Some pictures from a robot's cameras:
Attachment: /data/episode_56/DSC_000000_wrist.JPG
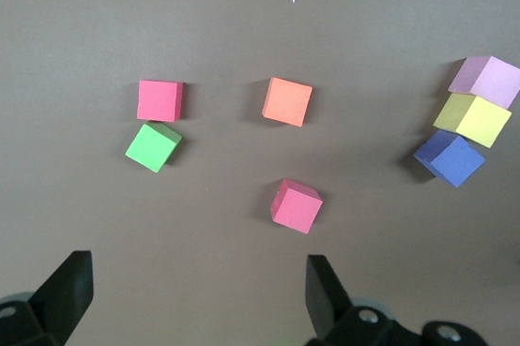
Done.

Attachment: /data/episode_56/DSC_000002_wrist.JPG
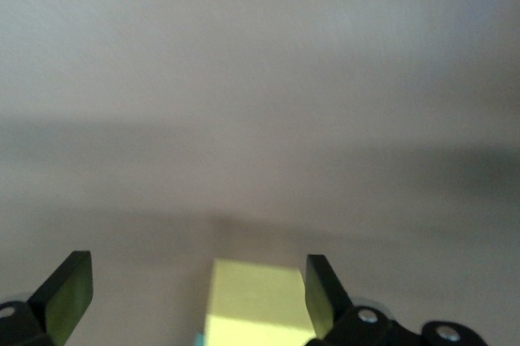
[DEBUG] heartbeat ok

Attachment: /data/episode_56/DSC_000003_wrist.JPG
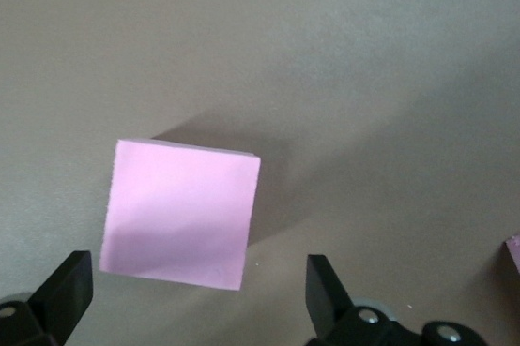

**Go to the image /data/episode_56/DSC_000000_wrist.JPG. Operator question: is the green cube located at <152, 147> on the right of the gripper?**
No.

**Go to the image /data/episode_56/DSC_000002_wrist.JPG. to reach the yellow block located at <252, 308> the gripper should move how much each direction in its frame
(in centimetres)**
2.7 cm right, then 4.0 cm down, then 3.7 cm forward.

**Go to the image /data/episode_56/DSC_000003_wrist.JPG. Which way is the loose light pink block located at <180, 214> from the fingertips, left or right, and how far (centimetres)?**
0.8 cm left.

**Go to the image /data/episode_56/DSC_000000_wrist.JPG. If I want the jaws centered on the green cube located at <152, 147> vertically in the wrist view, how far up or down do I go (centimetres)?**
0.8 cm up.

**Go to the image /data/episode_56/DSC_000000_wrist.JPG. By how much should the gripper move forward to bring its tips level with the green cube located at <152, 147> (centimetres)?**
41.3 cm.

